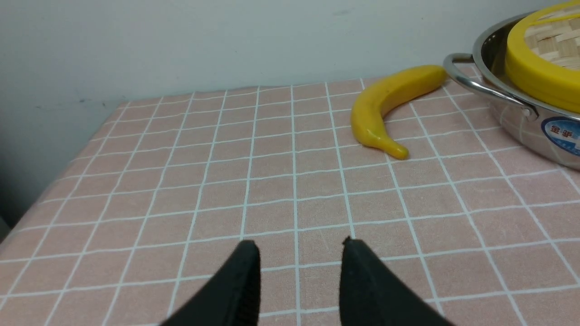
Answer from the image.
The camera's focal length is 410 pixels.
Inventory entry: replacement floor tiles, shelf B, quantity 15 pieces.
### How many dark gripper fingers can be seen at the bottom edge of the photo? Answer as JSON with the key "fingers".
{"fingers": 2}

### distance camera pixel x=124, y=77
61.8 centimeters.

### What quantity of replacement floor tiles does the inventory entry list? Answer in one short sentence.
The entry lists 15 pieces.

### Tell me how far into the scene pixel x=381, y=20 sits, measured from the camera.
54.5 centimeters.

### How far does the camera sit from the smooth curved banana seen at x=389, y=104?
47.8 centimeters.

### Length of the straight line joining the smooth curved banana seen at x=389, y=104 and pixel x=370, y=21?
14.0 centimeters.

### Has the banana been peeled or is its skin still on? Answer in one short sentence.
The banana still has its skin on.

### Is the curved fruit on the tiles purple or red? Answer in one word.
Yellow

